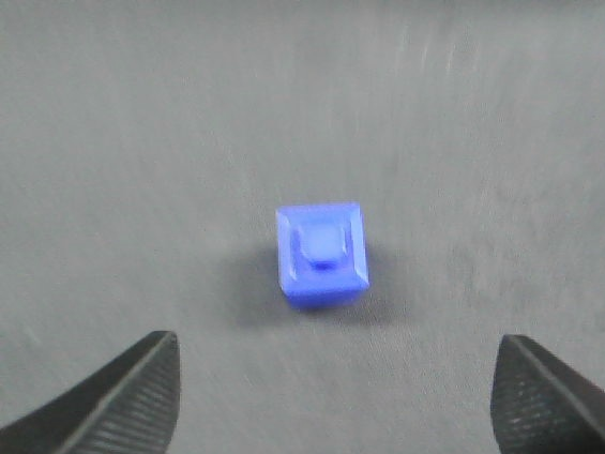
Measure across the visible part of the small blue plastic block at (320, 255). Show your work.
Real size ≈ 4.5 cm
Endpoints: (278, 258), (365, 253)
Apparent size = sqrt((365 - 278)^2 + (258 - 253)^2) = 87 px
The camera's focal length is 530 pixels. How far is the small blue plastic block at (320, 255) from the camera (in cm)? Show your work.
Depth = focal length * real size / apparent size = 530 * 4.5 / 87 = 27.4 cm
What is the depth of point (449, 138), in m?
0.37
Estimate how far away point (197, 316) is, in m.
0.34
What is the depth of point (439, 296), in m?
0.35
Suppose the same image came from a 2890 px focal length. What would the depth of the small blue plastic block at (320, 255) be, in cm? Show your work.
Depth = focal length * real size / apparent size = 2890 * 4.5 / 87 = 149.5 cm
